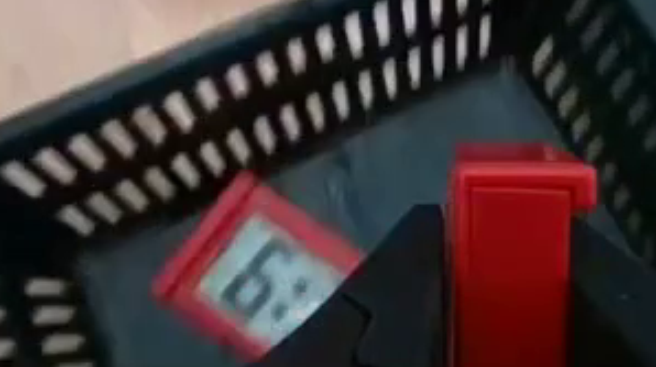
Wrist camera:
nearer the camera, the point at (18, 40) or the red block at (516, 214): The red block at (516, 214)
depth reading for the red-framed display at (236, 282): 16.6 centimeters
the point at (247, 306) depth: 16.4 centimeters
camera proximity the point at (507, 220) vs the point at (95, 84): The point at (507, 220)
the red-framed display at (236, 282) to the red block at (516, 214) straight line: 9.9 centimeters
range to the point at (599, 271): 7.9 centimeters
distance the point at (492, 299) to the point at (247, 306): 9.4 centimeters
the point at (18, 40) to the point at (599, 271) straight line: 17.4 centimeters
